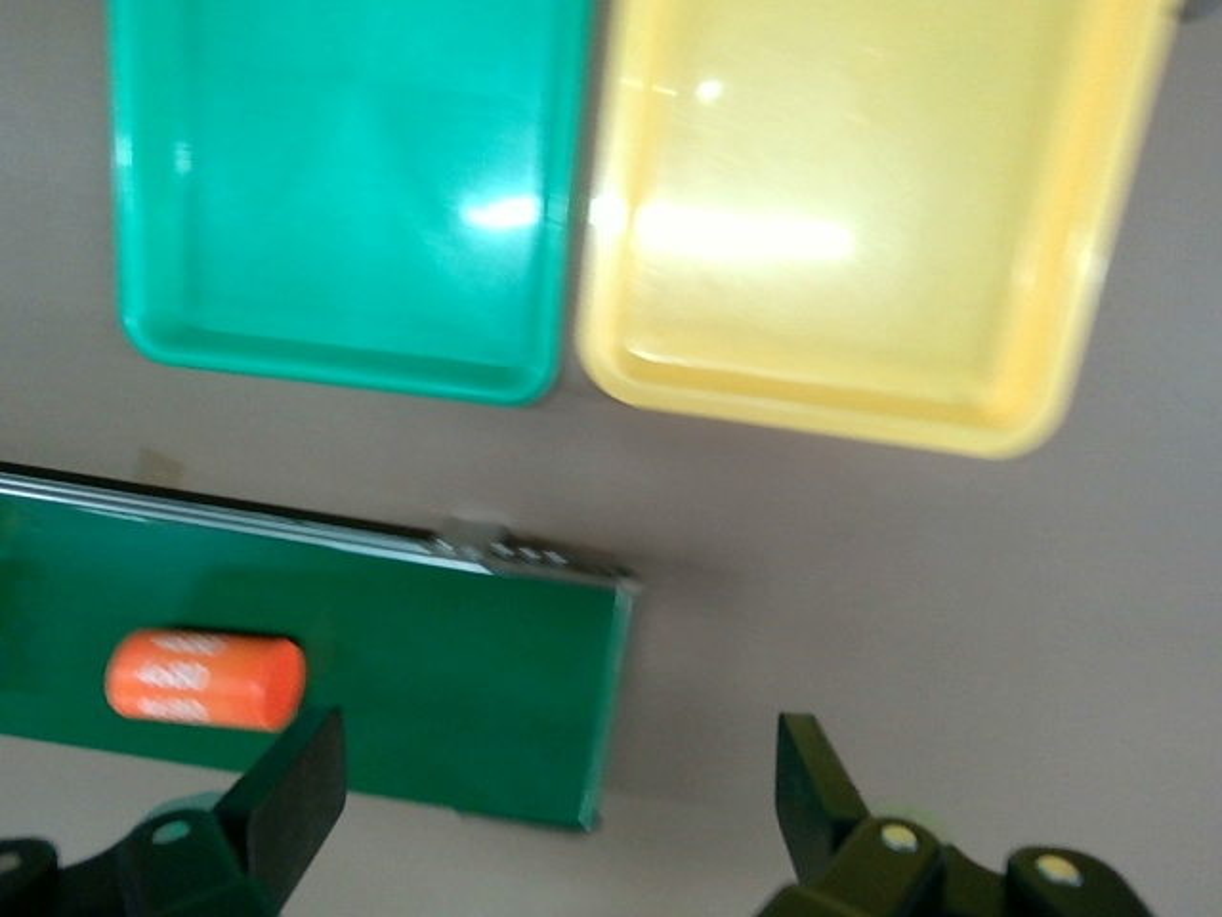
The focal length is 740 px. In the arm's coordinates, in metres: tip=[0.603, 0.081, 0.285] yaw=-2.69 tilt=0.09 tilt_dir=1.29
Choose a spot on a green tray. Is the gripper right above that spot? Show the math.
Green tray: at (346, 172)
Where the gripper would land: (621, 474)
Gap right in the image ≈ -0.155 m
Gap up in the image ≈ 0.175 m
Image right, in the arm's axes = (cos(yaw), sin(yaw)) = (cos(-2.69), sin(-2.69)) = (-0.900, -0.436)
Image up, in the arm's axes = (-sin(yaw), cos(yaw)) = (0.436, -0.900)
Move = gap right * image right + gap up * image up = -0.155 * (-0.900, -0.436) + 0.175 * (0.436, -0.900) = (0.216, -0.090) m
New position = tip + move = (0.603, 0.081) + (0.216, -0.090) = (0.819, -0.009) m
Length of the move = sqrt(0.216^2 + (-0.090)^2) = 0.234 m
Lined up (within 0.02 m)? 0.234 >= 0.02, so no
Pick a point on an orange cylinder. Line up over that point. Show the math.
Orange cylinder: at (172, 677)
Where the gripper would land: (621, 474)
Gap right in the image ≈ -0.234 m
Gap up in the image ≈ -0.092 m
Image right, in the arm's axes = (cos(yaw), sin(yaw)) = (cos(-2.69), sin(-2.69)) = (-0.900, -0.436)
Image up, in the arm's axes = (-sin(yaw), cos(yaw)) = (0.436, -0.900)
Move = gap right * image right + gap up * image up = -0.234 * (-0.900, -0.436) + (-0.092) * (0.436, -0.900) = (0.170, 0.185) m
New position = tip + move = (0.603, 0.081) + (0.170, 0.185) = (0.773, 0.266) m
Length of the move = sqrt(0.170^2 + 0.185^2) = 0.251 m
Lined up before moving (within 0.02 m)? 0.251 >= 0.02, so no
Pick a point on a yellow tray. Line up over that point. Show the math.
Yellow tray: at (854, 211)
Where the gripper would land: (621, 474)
Gap right in the image ≈ 0.130 m
Gap up in the image ≈ 0.149 m
Image right, in the arm's axes = (cos(yaw), sin(yaw)) = (cos(-2.69), sin(-2.69)) = (-0.900, -0.436)
Image up, in the arm's axes = (-sin(yaw), cos(yaw)) = (0.436, -0.900)
Move = gap right * image right + gap up * image up = 0.130 * (-0.900, -0.436) + 0.149 * (0.436, -0.900) = (-0.052, -0.191) m
New position = tip + move = (0.603, 0.081) + (-0.052, -0.191) = (0.551, -0.110) m
Length of the move = sqrt((-0.052)^2 + (-0.191)^2) = 0.198 m
Lined up before moving (within 0.02 m)? 0.198 >= 0.02, so no
